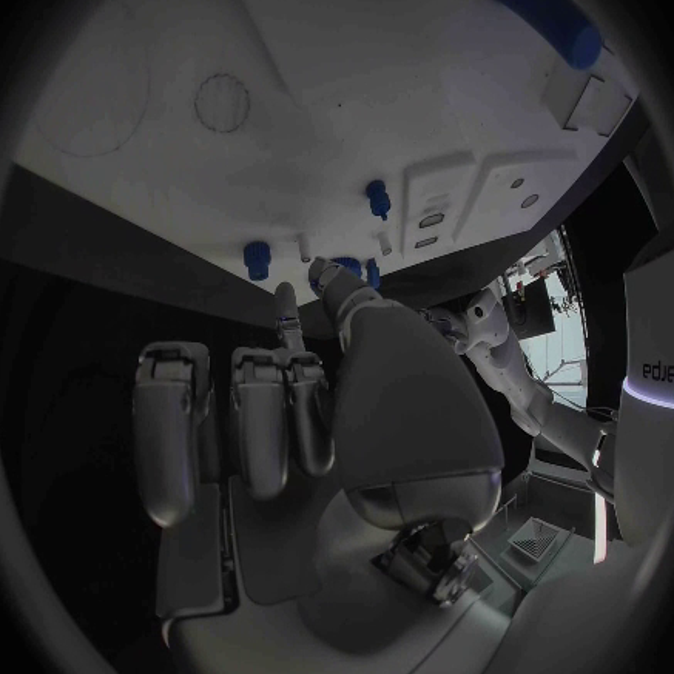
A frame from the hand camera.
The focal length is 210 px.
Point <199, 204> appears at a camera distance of 9.5 centimeters.
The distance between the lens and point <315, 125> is 7.7 centimeters.
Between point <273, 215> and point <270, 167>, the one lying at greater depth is point <273, 215>.
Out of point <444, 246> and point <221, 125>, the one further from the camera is point <444, 246>.
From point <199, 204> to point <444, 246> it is 25.5 centimeters.
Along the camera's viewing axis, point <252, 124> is 6.7 centimeters out.
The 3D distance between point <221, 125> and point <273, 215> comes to 6.5 centimeters.
